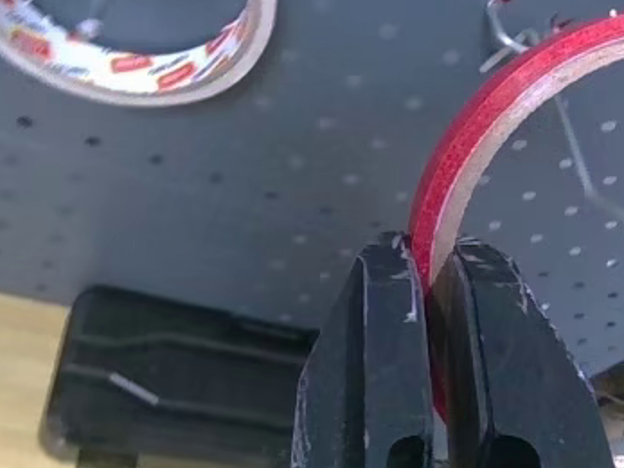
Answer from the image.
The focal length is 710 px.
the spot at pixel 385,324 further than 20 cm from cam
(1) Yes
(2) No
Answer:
2
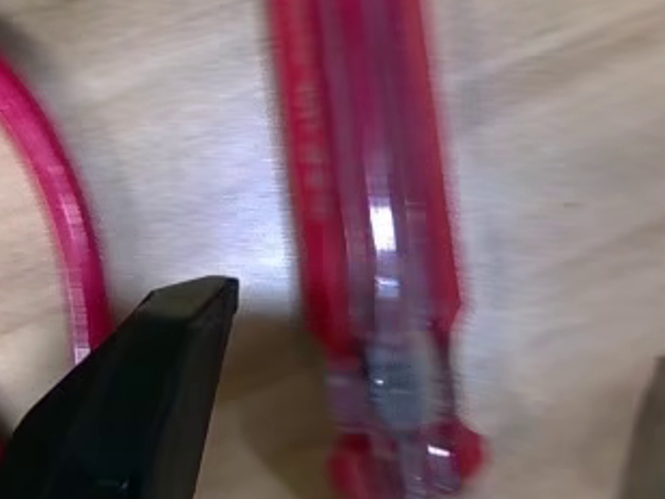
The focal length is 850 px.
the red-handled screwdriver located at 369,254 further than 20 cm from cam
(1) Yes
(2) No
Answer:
2
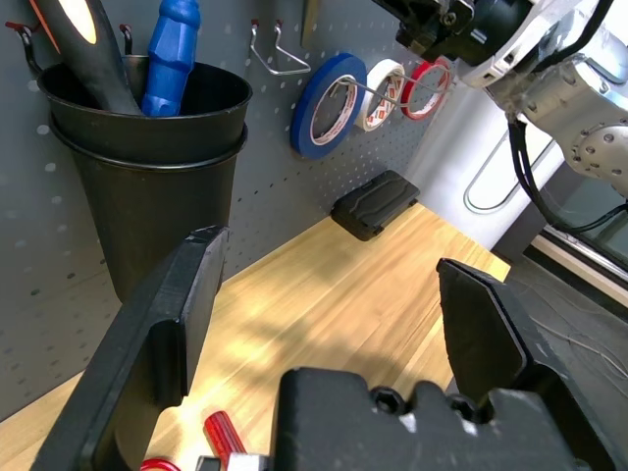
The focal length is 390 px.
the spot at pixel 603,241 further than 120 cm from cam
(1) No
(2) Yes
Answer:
2
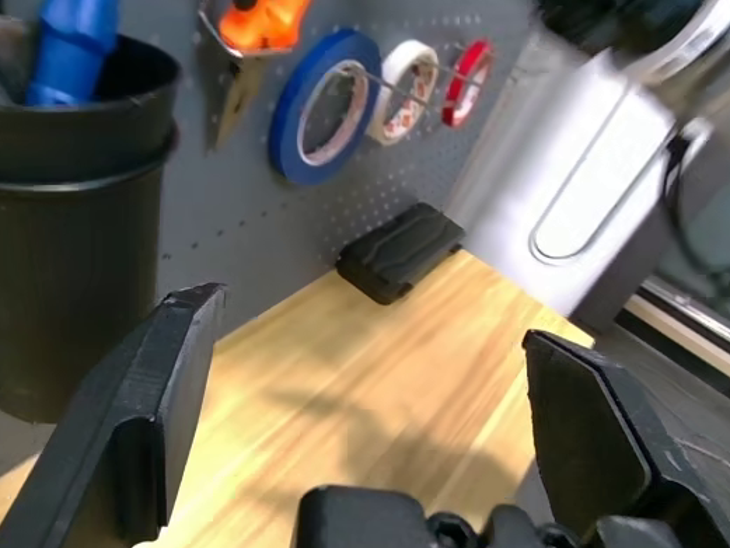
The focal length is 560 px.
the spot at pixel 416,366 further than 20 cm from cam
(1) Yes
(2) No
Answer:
1
